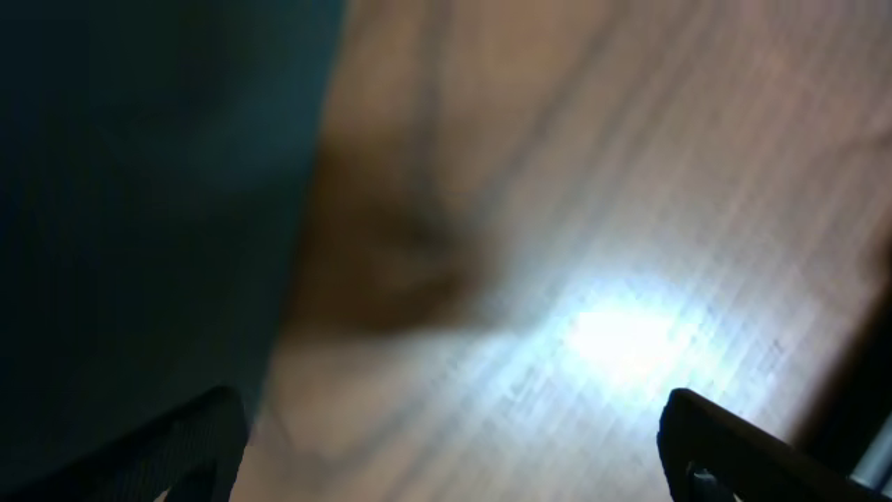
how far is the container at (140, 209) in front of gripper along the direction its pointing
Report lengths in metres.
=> 0.065
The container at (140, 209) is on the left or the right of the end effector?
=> left
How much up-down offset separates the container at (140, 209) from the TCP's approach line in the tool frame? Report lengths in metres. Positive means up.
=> 0.021
